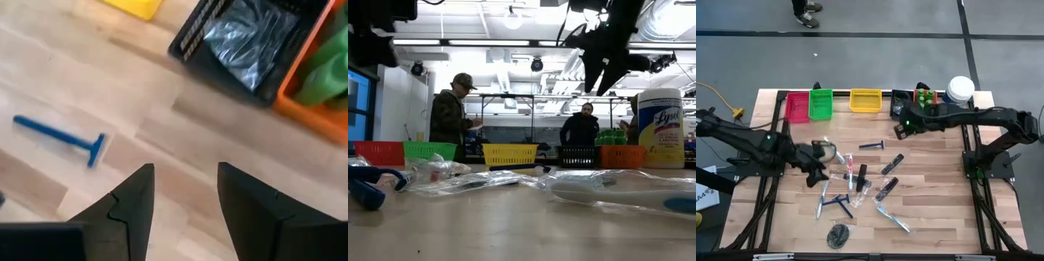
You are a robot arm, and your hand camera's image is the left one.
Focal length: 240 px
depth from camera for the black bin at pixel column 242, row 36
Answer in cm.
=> 26.4 centimeters
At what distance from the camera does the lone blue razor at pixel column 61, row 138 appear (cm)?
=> 26.7 centimeters
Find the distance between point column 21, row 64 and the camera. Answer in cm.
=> 29.2 centimeters
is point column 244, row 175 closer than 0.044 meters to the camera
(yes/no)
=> no
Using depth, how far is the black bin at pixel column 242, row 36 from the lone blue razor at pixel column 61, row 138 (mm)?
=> 236 millimeters
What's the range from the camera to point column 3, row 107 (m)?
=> 0.284 meters
